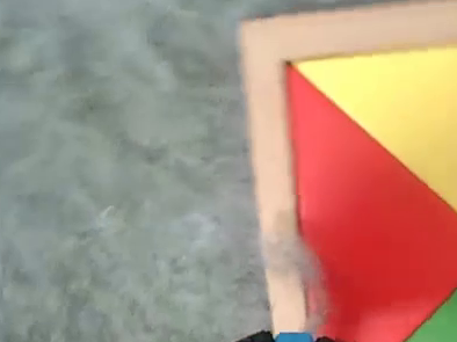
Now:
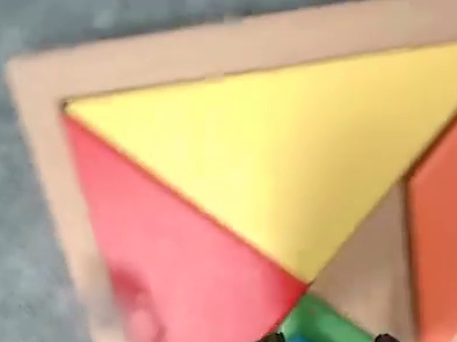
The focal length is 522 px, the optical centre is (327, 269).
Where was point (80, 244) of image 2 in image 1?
[277, 199]
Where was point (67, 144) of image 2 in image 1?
[285, 102]
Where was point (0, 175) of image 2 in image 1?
[203, 133]
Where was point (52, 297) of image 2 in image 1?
[229, 255]
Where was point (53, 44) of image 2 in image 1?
[278, 11]
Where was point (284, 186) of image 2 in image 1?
out of view
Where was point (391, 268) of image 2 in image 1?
out of view
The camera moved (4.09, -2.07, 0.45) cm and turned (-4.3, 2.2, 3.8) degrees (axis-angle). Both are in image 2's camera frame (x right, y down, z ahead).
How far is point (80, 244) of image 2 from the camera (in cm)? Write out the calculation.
Match in image 1: (277, 199)
Lens distortion: small
With the camera's turn undone = (277, 199) rotated by (4.3, -2.2, -3.8) degrees = (250, 162)
Shift in x = 250 - 80 = 170 px
Pixels from centre = 250 - 327 = -77 px
Depth = (focal length * move right - pixels from centre * move ahead) / shift = (522 * 4.09 - (-77) * 0.45) / 170 = (2134.98 - (-34.65)) / 170 = 2169.63 / 170 = 12.8 cm
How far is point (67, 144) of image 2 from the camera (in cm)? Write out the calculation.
Match in image 1: (285, 102)
Lens distortion: small
With the camera's turn undone = (285, 102) rotated by (4.3, -2.2, -3.8) degrees = (251, 61)
Shift in x = 251 - 67 = 184 px
Pixels from centre = 251 - 327 = -76 px
Depth = (focal length * move right - pixels from centre * move ahead) / shift = (522 * 4.09 - (-76) * 0.45) / 184 = (2134.98 - (-34.2)) / 184 = 2169.18 / 184 = 11.8 cm
